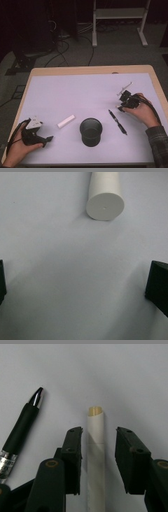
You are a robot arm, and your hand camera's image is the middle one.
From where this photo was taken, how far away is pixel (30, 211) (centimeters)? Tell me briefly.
The z-distance from the camera to pixel (30, 211) is 12.4 centimetres.

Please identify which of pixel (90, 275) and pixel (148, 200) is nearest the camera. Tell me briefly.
Comparing pixel (90, 275) with pixel (148, 200), the nearer to the camera is pixel (90, 275).

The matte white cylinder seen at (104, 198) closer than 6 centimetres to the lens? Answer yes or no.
no

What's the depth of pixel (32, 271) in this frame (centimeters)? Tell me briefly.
The camera is separated from pixel (32, 271) by 10.2 centimetres.

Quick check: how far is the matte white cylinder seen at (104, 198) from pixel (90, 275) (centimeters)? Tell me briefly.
From the matte white cylinder seen at (104, 198) to pixel (90, 275) it is 5.4 centimetres.

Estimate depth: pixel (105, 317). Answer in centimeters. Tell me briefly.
The camera is separated from pixel (105, 317) by 9.6 centimetres.

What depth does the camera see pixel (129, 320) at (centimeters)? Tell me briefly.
In camera coordinates, pixel (129, 320) has a depth of 9.7 centimetres.

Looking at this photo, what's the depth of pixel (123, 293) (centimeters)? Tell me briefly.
Pixel (123, 293) lies at roughly 10.4 centimetres from the camera.

